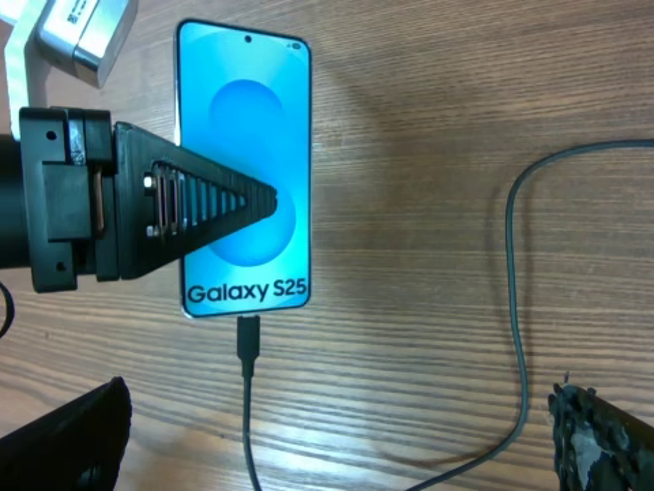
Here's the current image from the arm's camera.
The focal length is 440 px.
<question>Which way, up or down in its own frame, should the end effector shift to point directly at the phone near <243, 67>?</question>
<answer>up</answer>
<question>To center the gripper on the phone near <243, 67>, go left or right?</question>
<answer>left</answer>
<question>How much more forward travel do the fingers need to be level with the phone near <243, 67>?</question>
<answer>16.0 centimeters</answer>
